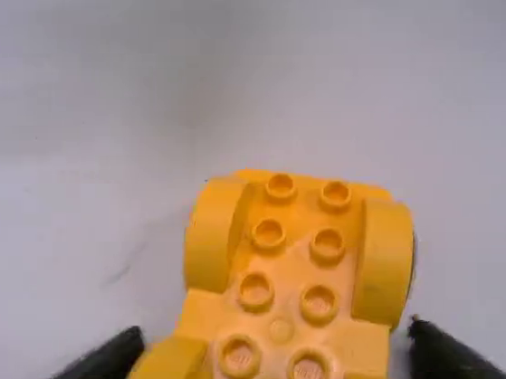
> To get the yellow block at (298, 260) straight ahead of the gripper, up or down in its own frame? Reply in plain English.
Shift up.
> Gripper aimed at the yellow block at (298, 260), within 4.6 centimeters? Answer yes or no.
yes
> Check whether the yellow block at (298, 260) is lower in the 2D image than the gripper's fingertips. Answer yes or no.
No.
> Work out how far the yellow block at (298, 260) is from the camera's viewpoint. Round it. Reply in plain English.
9 centimeters from the camera.
